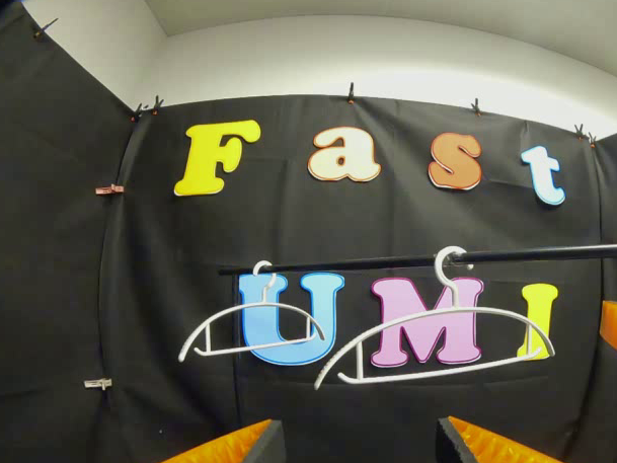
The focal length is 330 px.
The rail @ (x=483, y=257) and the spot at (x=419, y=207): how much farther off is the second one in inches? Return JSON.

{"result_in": 25.3}

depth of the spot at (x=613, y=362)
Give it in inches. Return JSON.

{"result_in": 27.5}

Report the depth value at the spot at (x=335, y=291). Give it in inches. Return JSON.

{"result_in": 36.4}

